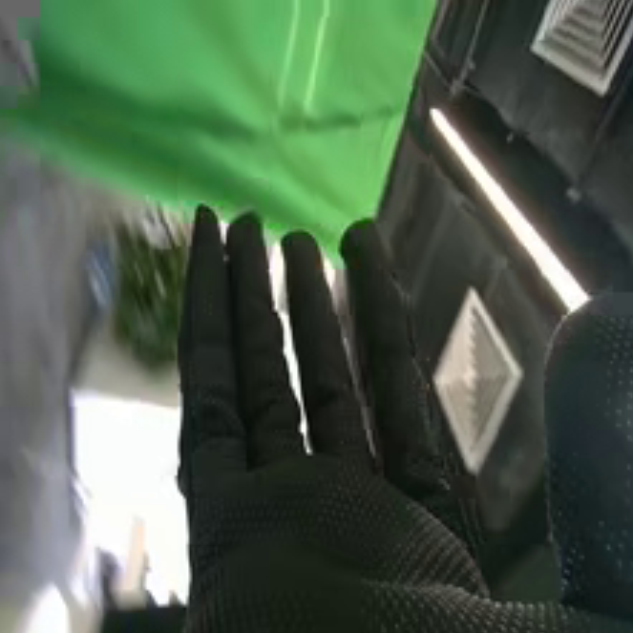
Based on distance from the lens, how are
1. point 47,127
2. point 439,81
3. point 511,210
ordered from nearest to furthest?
point 47,127 → point 511,210 → point 439,81

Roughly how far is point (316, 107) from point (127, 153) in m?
0.749

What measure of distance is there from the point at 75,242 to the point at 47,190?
1.459 ft

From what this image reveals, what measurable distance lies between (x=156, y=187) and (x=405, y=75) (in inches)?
40.57

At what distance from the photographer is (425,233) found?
229.6 cm

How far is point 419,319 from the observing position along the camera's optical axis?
2.256m

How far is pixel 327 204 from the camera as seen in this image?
1.435 meters

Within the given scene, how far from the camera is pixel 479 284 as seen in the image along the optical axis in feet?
6.247

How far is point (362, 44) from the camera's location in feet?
4.135

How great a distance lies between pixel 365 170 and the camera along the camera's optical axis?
1395 mm

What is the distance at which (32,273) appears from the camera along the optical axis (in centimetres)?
176.3

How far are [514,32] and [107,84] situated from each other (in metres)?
2.131

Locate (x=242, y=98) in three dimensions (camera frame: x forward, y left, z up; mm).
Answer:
(1293, 298, 492)

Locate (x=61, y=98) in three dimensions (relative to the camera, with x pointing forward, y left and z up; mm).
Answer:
(1187, 941, 453)

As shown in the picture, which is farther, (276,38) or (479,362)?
(479,362)

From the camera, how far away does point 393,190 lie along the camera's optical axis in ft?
8.679

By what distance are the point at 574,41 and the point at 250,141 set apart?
1556mm

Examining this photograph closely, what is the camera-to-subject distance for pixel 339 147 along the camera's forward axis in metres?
1.360

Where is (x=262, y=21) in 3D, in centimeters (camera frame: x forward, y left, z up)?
(121.4, 20.5, 62.7)

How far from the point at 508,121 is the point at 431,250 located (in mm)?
624

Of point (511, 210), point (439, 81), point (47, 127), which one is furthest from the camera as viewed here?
point (439, 81)

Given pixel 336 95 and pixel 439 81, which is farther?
pixel 439 81

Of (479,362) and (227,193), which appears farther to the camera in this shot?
(479,362)
